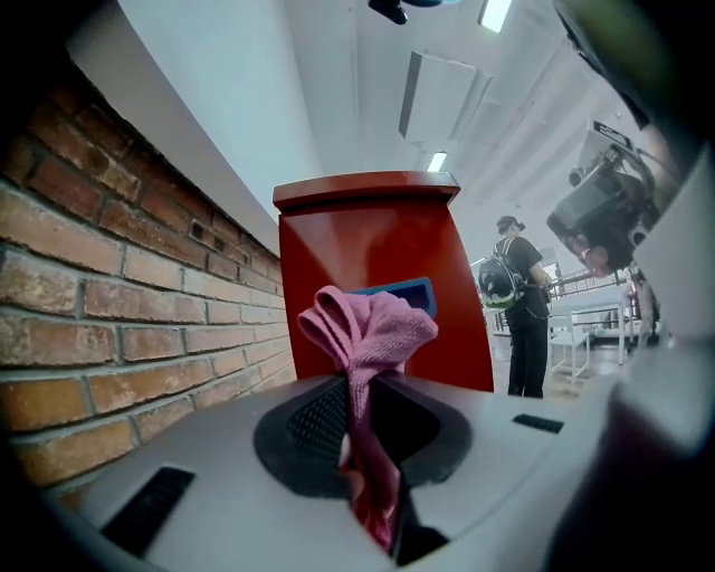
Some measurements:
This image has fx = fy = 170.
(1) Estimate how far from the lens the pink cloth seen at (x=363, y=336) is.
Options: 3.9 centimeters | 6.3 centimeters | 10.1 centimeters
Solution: 10.1 centimeters
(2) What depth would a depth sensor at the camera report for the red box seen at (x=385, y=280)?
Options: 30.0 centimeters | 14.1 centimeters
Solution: 14.1 centimeters
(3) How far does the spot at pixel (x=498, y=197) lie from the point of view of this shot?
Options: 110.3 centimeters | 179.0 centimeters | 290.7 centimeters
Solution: 290.7 centimeters
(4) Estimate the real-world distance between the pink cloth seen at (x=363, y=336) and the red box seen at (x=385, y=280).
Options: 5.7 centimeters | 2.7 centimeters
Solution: 5.7 centimeters
